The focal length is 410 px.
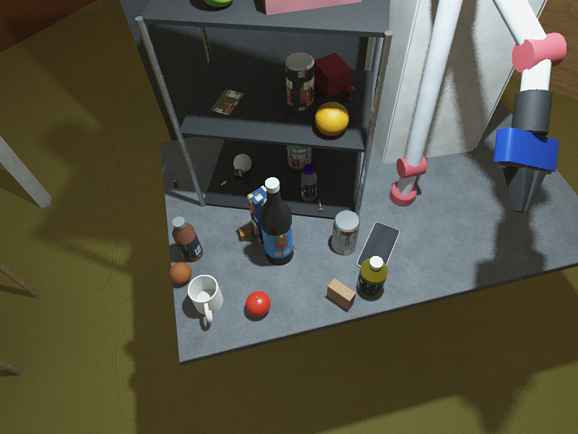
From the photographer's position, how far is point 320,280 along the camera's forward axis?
3.531 ft

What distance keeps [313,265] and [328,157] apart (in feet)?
1.25

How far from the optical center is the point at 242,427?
1.74 metres

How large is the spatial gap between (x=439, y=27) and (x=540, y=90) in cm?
23.0

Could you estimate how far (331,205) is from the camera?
1.20 metres

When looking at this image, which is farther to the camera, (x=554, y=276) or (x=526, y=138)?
(x=554, y=276)

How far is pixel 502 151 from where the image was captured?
0.69m

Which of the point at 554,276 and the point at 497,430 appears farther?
the point at 554,276

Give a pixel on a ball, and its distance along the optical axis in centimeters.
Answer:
[180,273], 104.3 centimeters

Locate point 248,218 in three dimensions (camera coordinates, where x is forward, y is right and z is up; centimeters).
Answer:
(119.4, -11.6, -0.5)

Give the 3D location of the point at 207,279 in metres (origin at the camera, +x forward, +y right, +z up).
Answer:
(1.024, -0.201, -0.154)

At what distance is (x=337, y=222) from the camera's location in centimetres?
103.0

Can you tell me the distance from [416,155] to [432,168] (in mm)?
254

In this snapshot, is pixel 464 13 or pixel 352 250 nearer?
pixel 464 13

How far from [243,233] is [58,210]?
1780 mm

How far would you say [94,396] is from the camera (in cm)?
182.7

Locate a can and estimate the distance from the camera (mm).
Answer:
(345, 231), 1018 mm

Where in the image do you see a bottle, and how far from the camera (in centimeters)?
(276, 226), 94.9 centimeters

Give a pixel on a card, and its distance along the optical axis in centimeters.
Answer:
(227, 102), 104.1 centimeters

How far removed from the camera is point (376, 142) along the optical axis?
1323mm

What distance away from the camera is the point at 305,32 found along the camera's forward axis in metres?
0.72
